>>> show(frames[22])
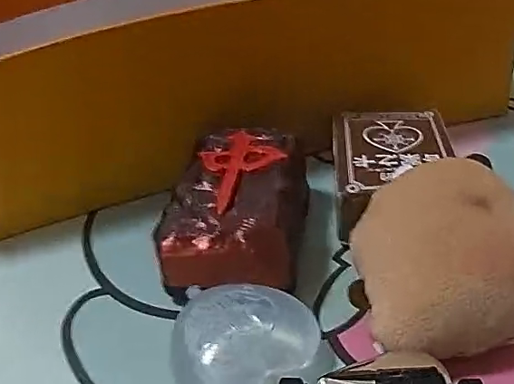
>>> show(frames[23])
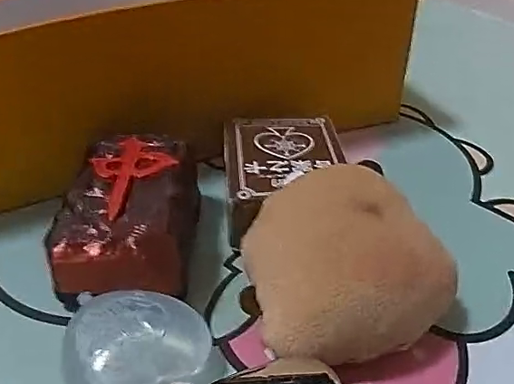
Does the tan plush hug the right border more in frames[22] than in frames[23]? Yes
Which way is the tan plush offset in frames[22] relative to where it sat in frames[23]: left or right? Right
